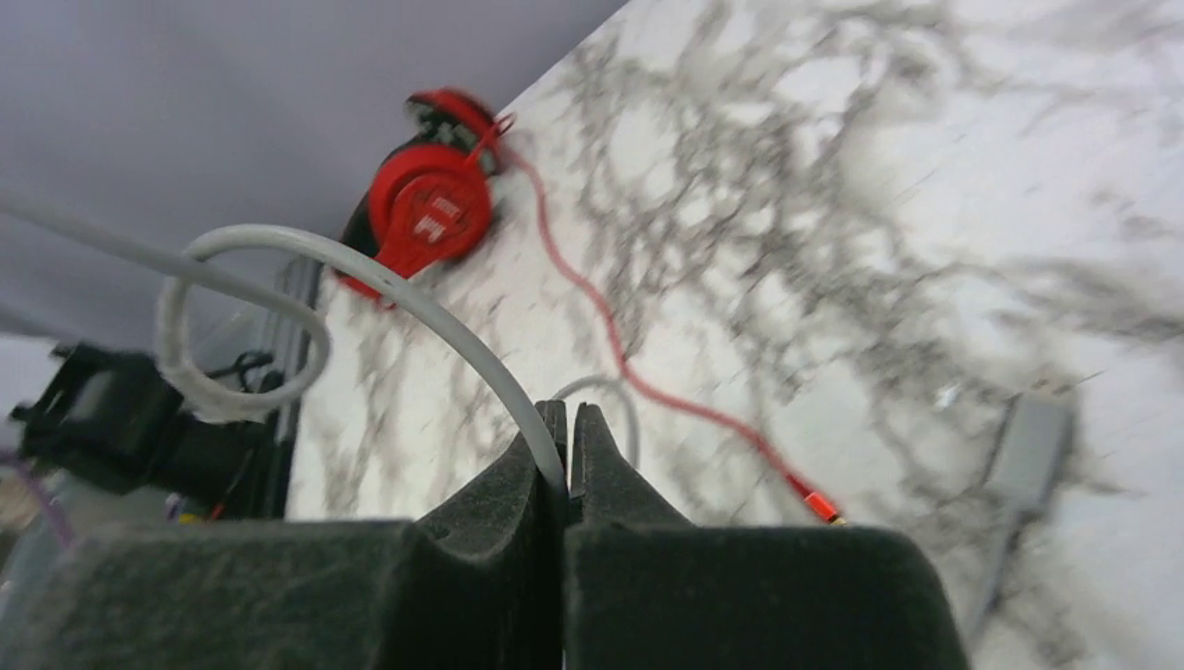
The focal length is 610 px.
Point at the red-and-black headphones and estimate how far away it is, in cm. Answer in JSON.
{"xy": [420, 219], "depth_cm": 42.2}
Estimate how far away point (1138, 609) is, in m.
0.161
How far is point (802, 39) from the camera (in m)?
0.366
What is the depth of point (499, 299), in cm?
41.6
